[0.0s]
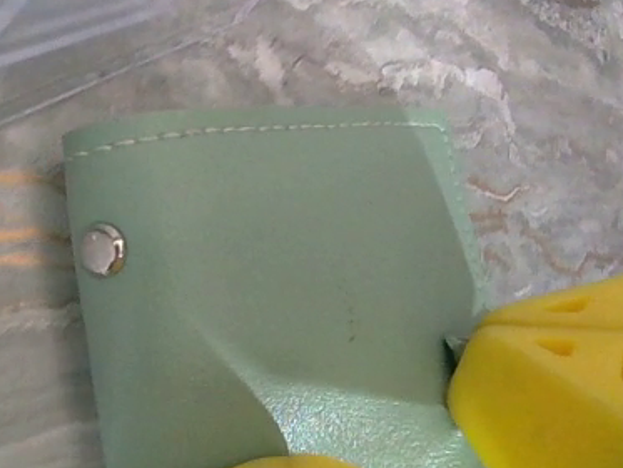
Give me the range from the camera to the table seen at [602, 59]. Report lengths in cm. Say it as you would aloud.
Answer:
seventeen centimetres
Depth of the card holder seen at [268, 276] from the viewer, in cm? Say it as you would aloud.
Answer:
nine centimetres
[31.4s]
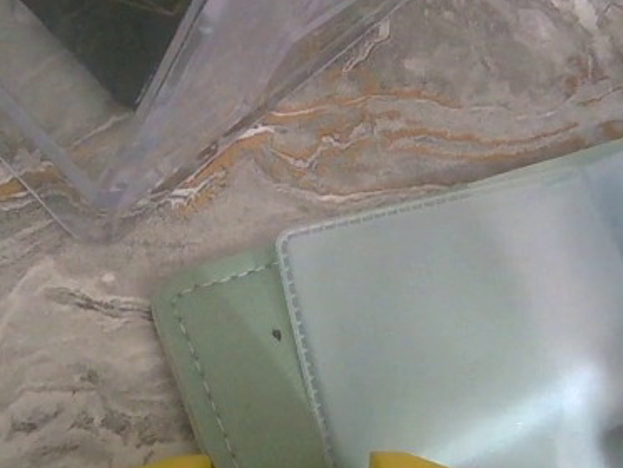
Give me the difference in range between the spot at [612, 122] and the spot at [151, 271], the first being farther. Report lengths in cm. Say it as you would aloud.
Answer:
four centimetres
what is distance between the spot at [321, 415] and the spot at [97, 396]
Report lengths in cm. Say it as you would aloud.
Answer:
three centimetres
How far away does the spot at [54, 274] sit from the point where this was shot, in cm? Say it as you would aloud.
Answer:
ten centimetres
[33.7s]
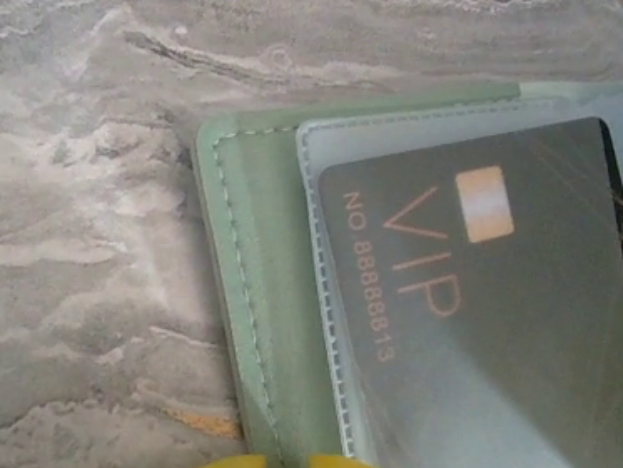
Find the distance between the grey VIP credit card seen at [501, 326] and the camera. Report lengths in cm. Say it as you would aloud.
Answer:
ten centimetres
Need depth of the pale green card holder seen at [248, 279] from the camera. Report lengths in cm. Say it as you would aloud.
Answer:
ten centimetres
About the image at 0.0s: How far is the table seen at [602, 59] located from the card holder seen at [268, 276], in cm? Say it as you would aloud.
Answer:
twelve centimetres
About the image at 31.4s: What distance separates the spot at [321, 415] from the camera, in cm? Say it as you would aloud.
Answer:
ten centimetres
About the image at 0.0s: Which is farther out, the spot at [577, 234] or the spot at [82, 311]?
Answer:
the spot at [577, 234]
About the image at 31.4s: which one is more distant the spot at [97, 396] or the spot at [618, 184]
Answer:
the spot at [618, 184]
